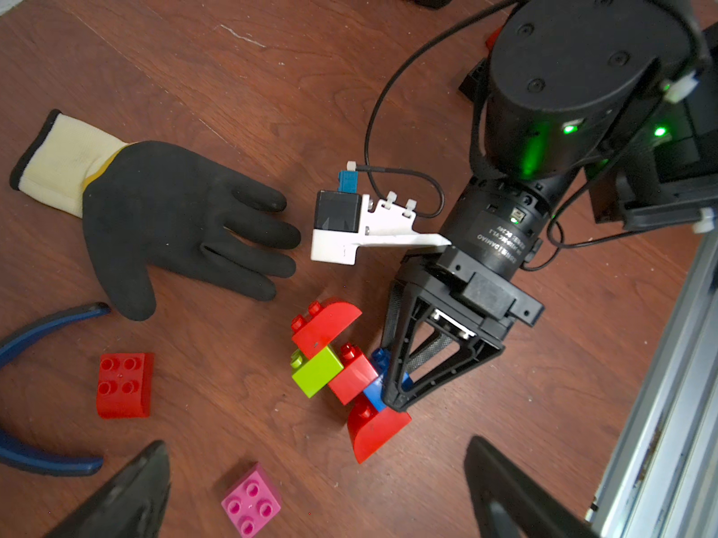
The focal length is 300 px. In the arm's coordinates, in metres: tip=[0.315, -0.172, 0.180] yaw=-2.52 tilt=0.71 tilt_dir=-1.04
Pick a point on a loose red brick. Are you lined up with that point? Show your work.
Loose red brick: pixel (124, 383)
Where the gripper would land if it went straight down: (307, 395)
Gap right in the image ≈ -0.138 m
Gap up in the image ≈ 0.007 m
Image right, in the arm's axes = (cos(yaw), sin(yaw)) = (cos(-2.52), sin(-2.52)) = (-0.813, -0.582)
Image up, in the arm's axes = (-sin(yaw), cos(yaw)) = (0.582, -0.813)
Move = gap right × image right + gap up × image up = -0.138 × (-0.813, -0.582) + 0.007 × (0.582, -0.813) = (0.116, 0.075) m
New position = tip + move = (0.315, -0.172) + (0.116, 0.075) = (0.431, -0.097) m
Distance to move = √(0.116² + 0.075²) = 0.138 m
Lined up (within 0.02 m)? 0.138 ≥ 0.02, so no
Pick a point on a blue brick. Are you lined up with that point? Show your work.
Blue brick: pixel (375, 389)
Where the gripper would land if it went straight down: (307, 395)
Gap right in the image ≈ 0.048 m
Gap up in the image ≈ 0.002 m
Image right, in the arm's axes = (cos(yaw), sin(yaw)) = (cos(-2.52), sin(-2.52)) = (-0.813, -0.582)
Image up, in the arm's axes = (-sin(yaw), cos(yaw)) = (0.582, -0.813)
Move = gap right × image right + gap up × image up = 0.048 × (-0.813, -0.582) + 0.002 × (0.582, -0.813) = (-0.038, -0.030) m
New position = tip + move = (0.315, -0.172) + (-0.038, -0.030) = (0.277, -0.202) m
Distance to move = √((-0.038)² + (-0.030)²) = 0.048 m
Lined up (within 0.02 m)? 0.048 ≥ 0.02, so no
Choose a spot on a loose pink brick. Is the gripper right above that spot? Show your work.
Loose pink brick: pixel (251, 505)
Where the gripper would land if it went straight down: (307, 395)
Gap right in the image ≈ -0.039 m
Gap up in the image ≈ -0.075 m
Image right, in the arm's axes = (cos(yaw), sin(yaw)) = (cos(-2.52), sin(-2.52)) = (-0.813, -0.582)
Image up, in the arm's axes = (-sin(yaw), cos(yaw)) = (0.582, -0.813)
Move = gap right × image right + gap up × image up = -0.039 × (-0.813, -0.582) + (-0.075) × (0.582, -0.813) = (-0.012, 0.084) m
New position = tip + move = (0.315, -0.172) + (-0.012, 0.084) = (0.303, -0.088) m
Distance to move = √((-0.012)² + 0.084²) = 0.085 m
Lined up (within 0.02 m)? 0.085 ≥ 0.02, so no
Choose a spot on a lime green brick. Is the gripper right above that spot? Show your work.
Lime green brick: pixel (316, 378)
Where the gripper would land if it went straight down: (307, 395)
Gap right in the image ≈ 0.006 m
Gap up in the image ≈ 0.010 m
Image right, in the arm's axes = (cos(yaw), sin(yaw)) = (cos(-2.52), sin(-2.52)) = (-0.813, -0.582)
Image up, in the arm's axes = (-sin(yaw), cos(yaw)) = (0.582, -0.813)
Move = gap right × image right + gap up × image up = 0.006 × (-0.813, -0.582) + 0.010 × (0.582, -0.813) = (0.001, -0.012) m
New position = tip + move = (0.315, -0.172) + (0.001, -0.012) = (0.316, -0.184) m
Distance to move = √(0.001² + (-0.012)²) = 0.012 m
Lined up (within 0.02 m)? 0.012 < 0.02, so yes
